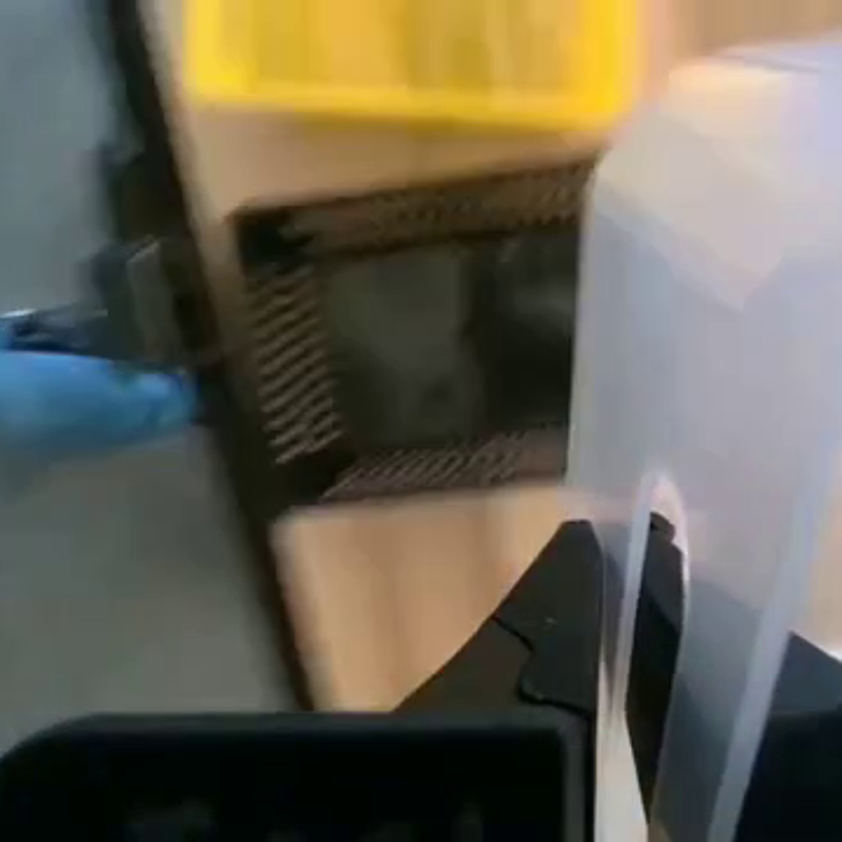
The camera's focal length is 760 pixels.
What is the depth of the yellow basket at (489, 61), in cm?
27.9
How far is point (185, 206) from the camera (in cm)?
31.7
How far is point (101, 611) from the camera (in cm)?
121.4
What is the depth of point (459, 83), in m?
0.311
